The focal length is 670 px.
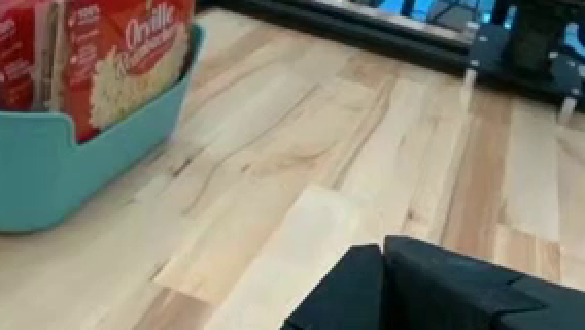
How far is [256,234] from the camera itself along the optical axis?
0.412 meters

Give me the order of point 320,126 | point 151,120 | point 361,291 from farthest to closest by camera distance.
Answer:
1. point 320,126
2. point 151,120
3. point 361,291

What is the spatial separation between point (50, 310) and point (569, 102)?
0.553 m

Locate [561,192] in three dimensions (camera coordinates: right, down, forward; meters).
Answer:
(0.216, 0.022, 0.528)

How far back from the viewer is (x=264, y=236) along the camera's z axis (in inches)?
16.20

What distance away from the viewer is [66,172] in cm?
35.4

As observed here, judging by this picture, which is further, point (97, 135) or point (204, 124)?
point (204, 124)

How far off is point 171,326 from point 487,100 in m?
0.467

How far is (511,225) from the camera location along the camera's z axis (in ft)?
1.543

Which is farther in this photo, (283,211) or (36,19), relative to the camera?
(283,211)

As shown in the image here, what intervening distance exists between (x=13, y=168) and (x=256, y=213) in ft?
0.504

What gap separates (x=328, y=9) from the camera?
79.7cm

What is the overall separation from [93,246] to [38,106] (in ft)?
0.286

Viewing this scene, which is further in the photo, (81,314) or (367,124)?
(367,124)

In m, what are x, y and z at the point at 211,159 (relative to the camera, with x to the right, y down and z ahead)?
(-0.058, -0.004, 0.479)

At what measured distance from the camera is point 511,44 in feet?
2.282

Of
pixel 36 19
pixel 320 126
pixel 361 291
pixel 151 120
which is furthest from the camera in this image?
pixel 320 126

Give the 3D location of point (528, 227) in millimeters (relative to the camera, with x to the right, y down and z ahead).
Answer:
(169, 45, 472)

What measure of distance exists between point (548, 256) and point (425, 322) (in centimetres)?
39.7

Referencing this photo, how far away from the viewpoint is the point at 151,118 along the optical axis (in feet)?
1.408

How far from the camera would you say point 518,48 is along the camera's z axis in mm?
693

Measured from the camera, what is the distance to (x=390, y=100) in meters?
0.639

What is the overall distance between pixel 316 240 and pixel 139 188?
0.389 ft
